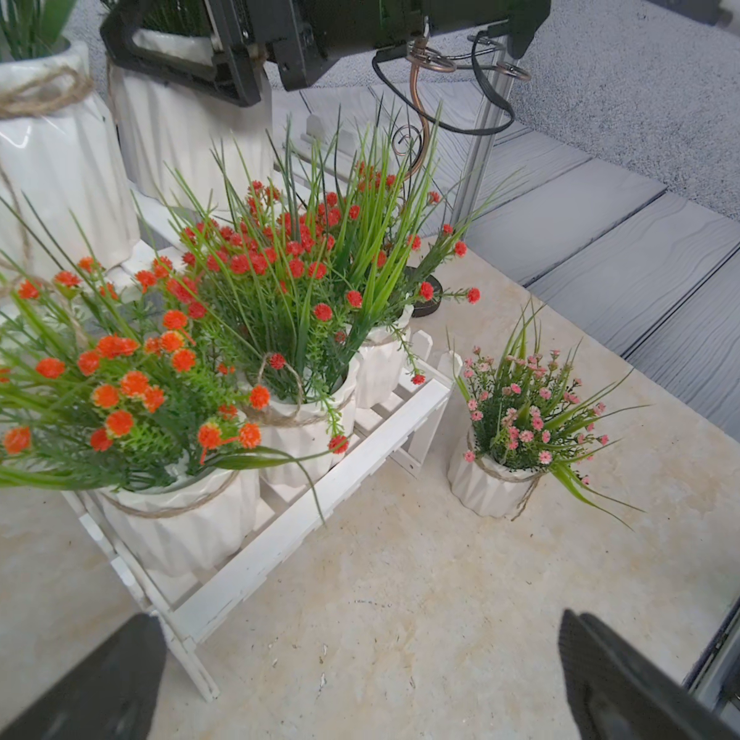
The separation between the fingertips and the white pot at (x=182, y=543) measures 16.8 centimetres.
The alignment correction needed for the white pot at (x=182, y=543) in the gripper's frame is 9.3 centimetres left and 9.0 centimetres down.
